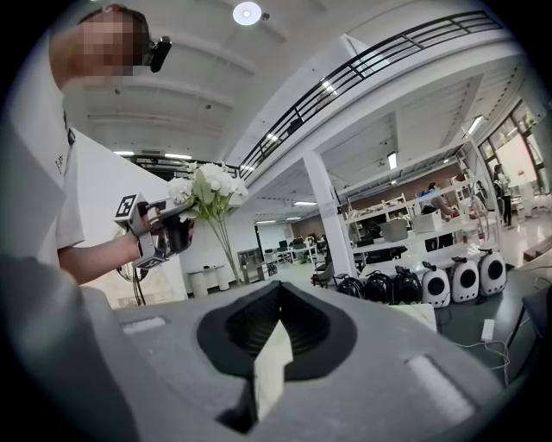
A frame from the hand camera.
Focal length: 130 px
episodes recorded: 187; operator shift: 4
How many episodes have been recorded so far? So far, 187 episodes have been recorded.
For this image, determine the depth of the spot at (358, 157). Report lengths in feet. That's 8.7 feet.
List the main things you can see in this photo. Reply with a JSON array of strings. ["person", "flowers", "handheld device", "shelves", "railing", "ceiling lights", "pillar", "black and white rounded objects", "cable"]
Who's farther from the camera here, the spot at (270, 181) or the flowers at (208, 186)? That would be the spot at (270, 181).
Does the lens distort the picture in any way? Yes, it has a strong fisheye effect, with curved lines and dark corners.
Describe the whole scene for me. A person on the left, with their face blurred out, is wearing a device on their hand beside a bunch of white flowers with green stems. Behind them is a large bright indoor space with white shelves, a pillar and an upper level with a black railing. A row of black and white rounded objects stands on the floor to the right.
